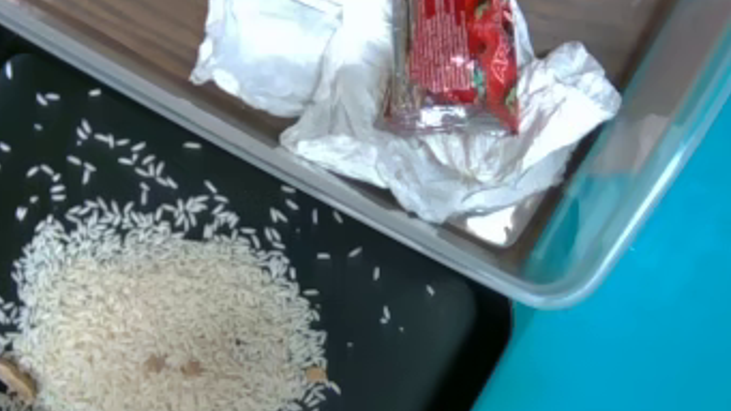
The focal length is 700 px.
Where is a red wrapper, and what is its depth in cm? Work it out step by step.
Position in the image: (455, 73)
Edges: (395, 25), (513, 25)
Span in the image = 513 - 395 = 118 px
True span: about 4.6 cm
Distance from the camera = focal length * true span / span in the image = 700 * 4.6 / 118 = 27.3 cm
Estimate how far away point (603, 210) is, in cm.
23.6
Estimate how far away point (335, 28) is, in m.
0.30
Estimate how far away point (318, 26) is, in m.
0.30
